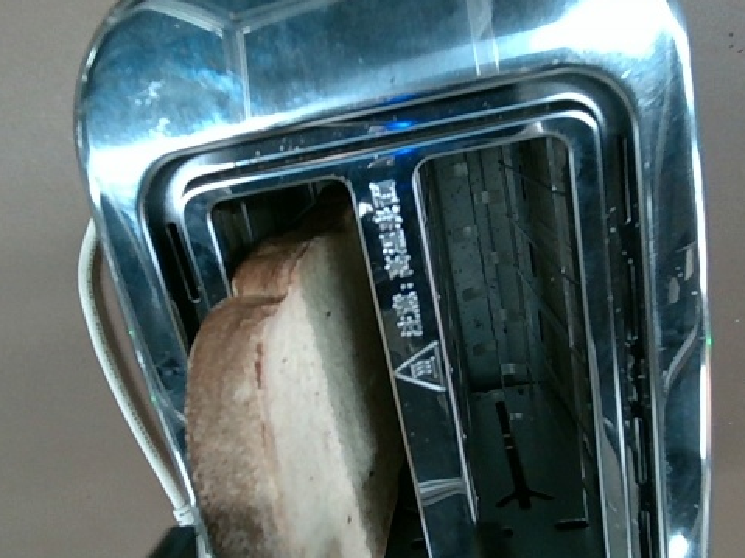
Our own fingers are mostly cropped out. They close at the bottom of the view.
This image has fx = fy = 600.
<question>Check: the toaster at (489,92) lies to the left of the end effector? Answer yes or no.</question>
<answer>no</answer>
